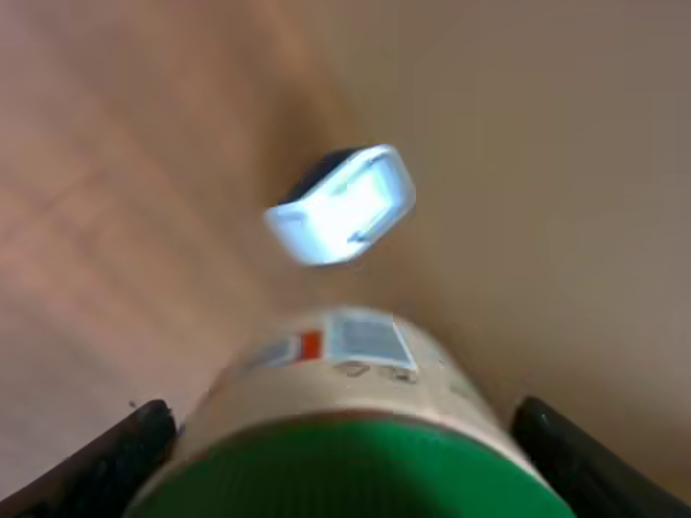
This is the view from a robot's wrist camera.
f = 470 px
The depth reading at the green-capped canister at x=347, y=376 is 7 centimeters.
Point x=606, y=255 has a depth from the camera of 53 centimeters.
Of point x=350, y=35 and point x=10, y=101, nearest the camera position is point x=10, y=101.
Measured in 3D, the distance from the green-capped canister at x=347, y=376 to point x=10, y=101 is 38 centimeters.
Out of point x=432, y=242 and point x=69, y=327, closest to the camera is point x=69, y=327.
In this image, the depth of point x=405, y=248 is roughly 72 centimeters.
